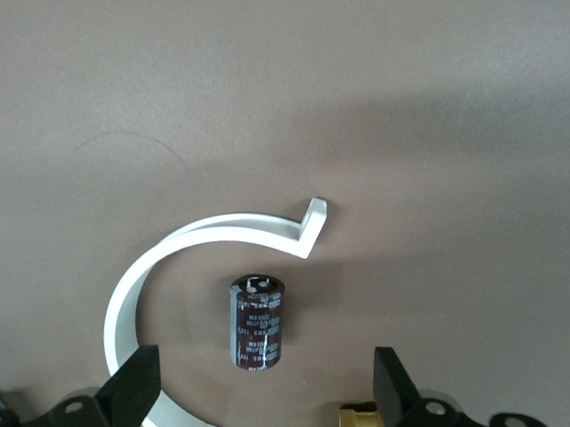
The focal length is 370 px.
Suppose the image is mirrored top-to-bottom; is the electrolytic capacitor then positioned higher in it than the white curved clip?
yes
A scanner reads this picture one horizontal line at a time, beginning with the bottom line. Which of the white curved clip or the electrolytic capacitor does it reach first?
the electrolytic capacitor
